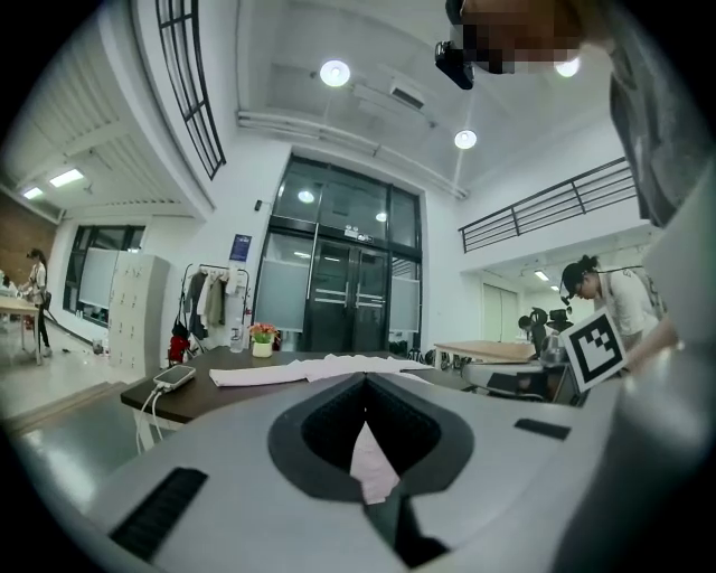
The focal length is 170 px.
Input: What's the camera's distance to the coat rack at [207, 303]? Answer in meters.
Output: 1.74 meters
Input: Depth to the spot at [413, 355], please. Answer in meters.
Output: 3.19 meters
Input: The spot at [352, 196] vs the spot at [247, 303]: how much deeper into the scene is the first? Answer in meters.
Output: 1.48 meters
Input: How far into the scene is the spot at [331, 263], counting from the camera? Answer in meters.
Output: 3.23 meters
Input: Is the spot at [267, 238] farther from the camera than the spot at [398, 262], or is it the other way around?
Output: the spot at [398, 262]
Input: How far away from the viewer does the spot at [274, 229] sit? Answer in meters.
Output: 2.92 meters
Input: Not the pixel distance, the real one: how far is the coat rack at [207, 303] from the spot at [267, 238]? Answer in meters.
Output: 1.62 meters
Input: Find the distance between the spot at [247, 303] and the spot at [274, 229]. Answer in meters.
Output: 1.52 meters
